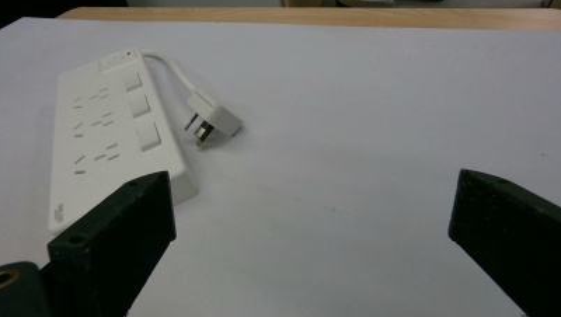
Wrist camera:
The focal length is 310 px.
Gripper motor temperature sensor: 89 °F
**quick q: the strip at [107, 133] under 50cm from the cam? Format: JSON**
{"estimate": true}

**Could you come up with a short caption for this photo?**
A white power strip and its plug rest on a pale surface between two dark gripper fingers.

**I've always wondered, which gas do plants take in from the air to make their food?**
Carbon dioxide

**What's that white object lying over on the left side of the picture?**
It's a white power strip with several sockets and switches.

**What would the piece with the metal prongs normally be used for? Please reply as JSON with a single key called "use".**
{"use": "plugging into a wall outlet to draw electricity"}

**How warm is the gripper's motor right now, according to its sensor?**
89 °F

